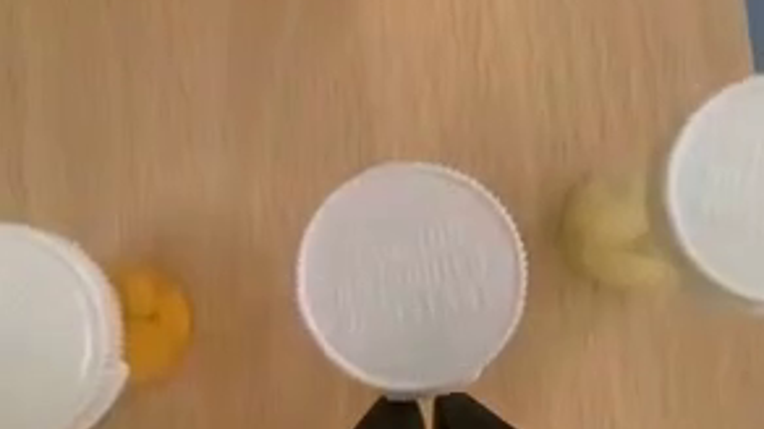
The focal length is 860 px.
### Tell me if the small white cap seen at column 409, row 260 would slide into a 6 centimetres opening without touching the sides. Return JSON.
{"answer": true}

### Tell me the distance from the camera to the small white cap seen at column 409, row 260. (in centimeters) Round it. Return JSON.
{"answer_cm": 10}

